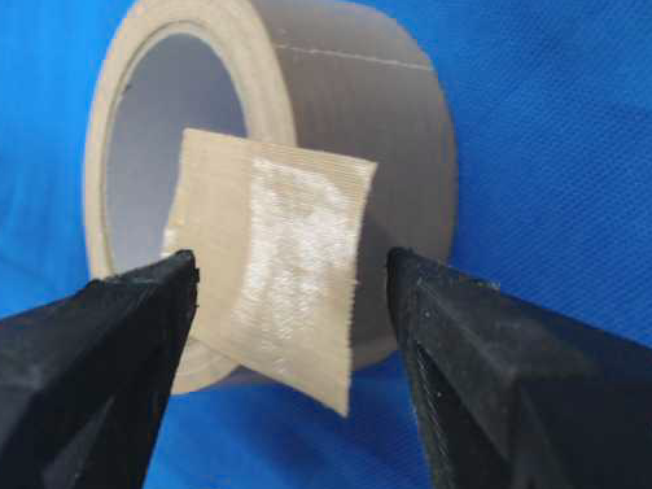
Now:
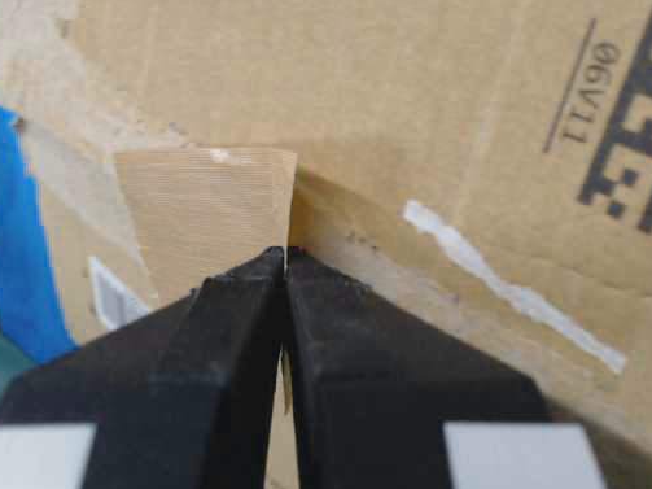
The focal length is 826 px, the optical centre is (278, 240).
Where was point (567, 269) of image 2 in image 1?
out of view
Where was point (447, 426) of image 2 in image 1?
on the gripper
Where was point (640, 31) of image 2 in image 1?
out of view
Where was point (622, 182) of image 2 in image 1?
out of view
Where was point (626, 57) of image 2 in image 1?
out of view
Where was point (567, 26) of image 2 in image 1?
out of view
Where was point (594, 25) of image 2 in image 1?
out of view
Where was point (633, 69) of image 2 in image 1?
out of view
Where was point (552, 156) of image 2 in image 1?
out of view
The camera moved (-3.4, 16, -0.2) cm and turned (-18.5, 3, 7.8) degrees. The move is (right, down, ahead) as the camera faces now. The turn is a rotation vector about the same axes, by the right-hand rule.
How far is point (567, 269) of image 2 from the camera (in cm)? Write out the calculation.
Match in image 1: out of view, so can't triangulate
Depth by eye ~ 12.8 cm
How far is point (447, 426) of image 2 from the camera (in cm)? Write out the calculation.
Match in image 1: it moves with the camera, so can't triangulate
Depth by eye ~ 7.1 cm
